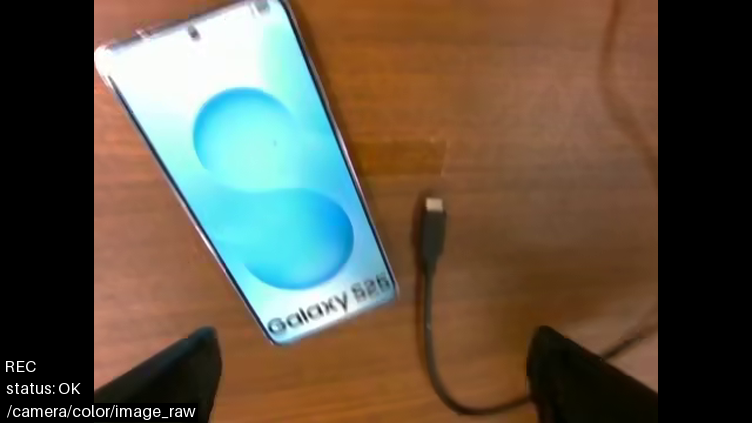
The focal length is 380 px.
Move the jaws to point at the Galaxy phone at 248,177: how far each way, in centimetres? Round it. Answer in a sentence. Translate 5 centimeters left and 2 centimeters up.
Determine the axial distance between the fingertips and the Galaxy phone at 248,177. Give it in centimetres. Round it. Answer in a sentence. It's 8 centimeters.
